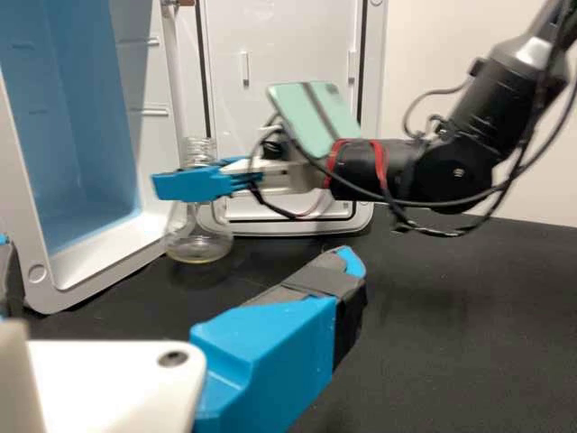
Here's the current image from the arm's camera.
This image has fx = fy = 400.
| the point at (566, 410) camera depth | 26 cm |
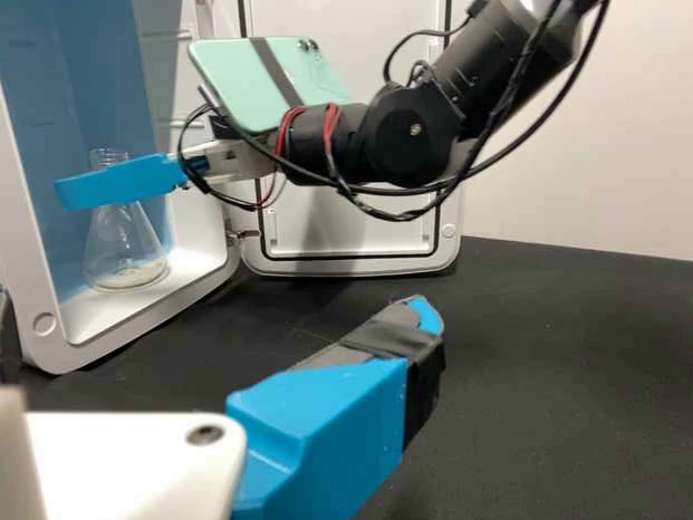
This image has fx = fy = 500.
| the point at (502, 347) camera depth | 39 cm |
